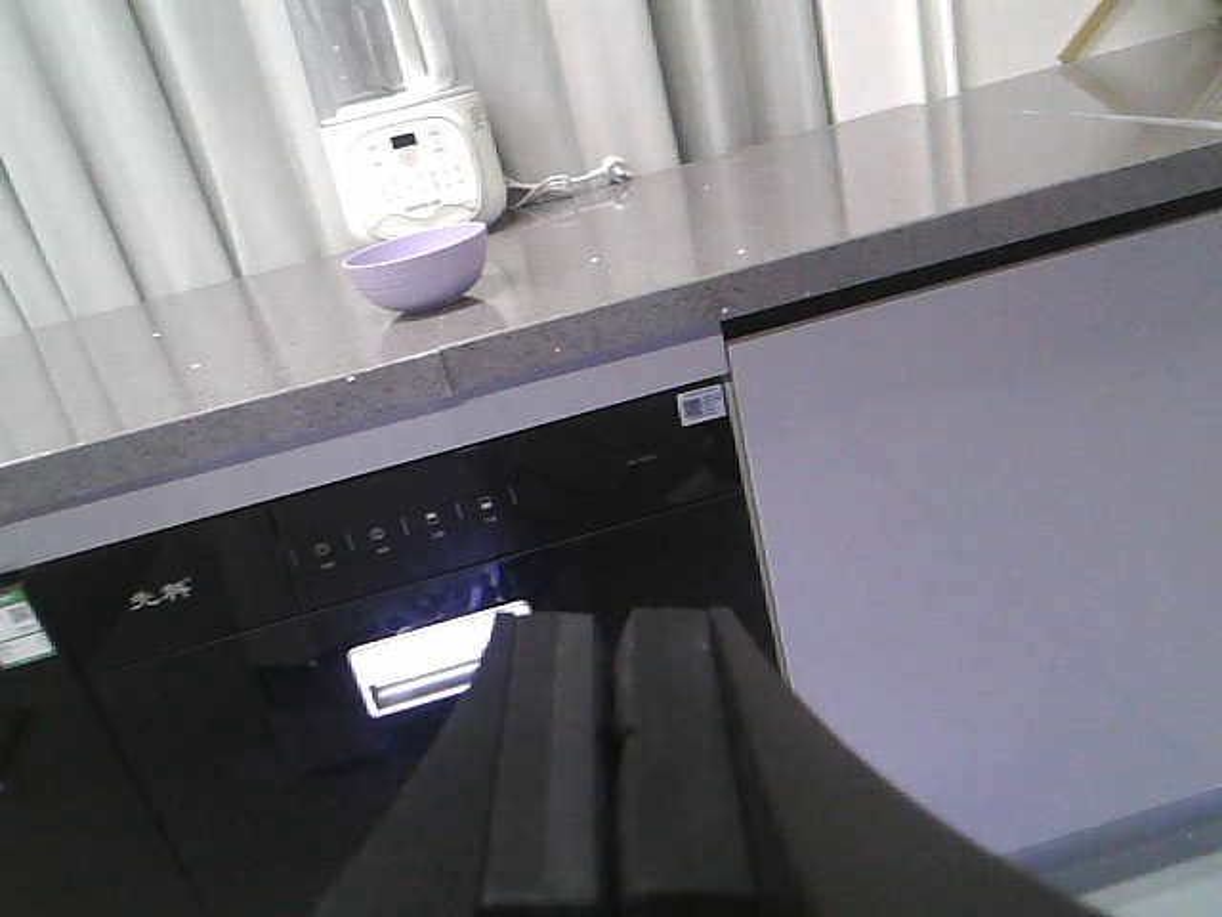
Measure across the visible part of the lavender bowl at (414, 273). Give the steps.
Physical size ~ 11.6 cm
Opposite edges: (359, 288), (486, 254)
Size in the image = sqrt((486 - 359)**2 + (288 - 254)**2) = 131 px
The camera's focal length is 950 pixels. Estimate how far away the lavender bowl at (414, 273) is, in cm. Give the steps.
Depth = focal length * physical size / size in the image = 950 * 11.6 / 131 = 84.1 cm
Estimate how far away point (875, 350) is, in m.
0.811
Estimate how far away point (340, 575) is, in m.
0.815
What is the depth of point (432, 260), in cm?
81.8
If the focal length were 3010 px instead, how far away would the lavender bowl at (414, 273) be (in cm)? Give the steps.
Depth = focal length * physical size / size in the image = 3010 * 11.6 / 131 = 266.5 cm
